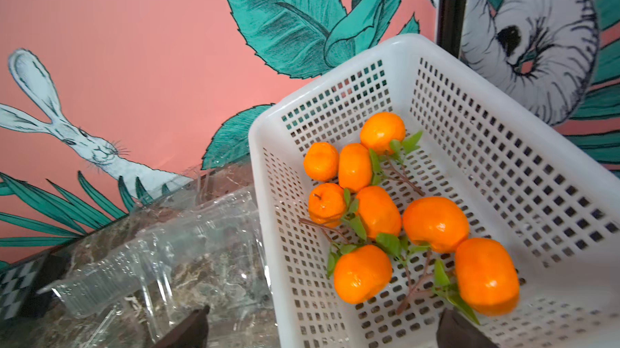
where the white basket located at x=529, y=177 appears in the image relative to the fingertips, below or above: above
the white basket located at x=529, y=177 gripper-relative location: 0.19 m to the right, 0.00 m up, 0.13 m forward
